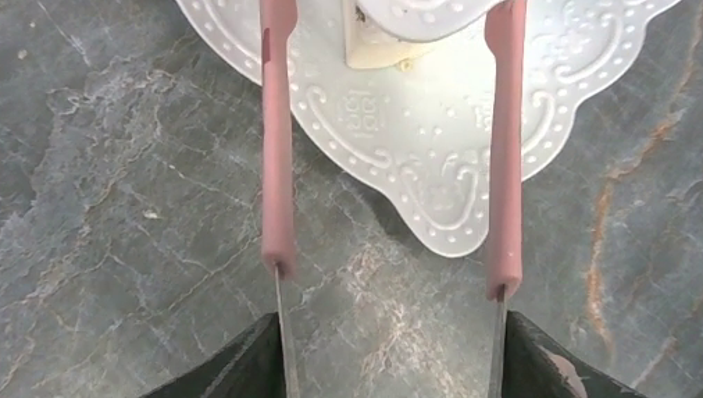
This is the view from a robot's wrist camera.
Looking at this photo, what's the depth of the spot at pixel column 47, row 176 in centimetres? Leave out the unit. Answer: 23.6
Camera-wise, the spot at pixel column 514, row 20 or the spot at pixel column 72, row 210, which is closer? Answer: spot at pixel column 514, row 20
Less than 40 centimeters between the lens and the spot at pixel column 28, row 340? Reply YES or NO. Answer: YES
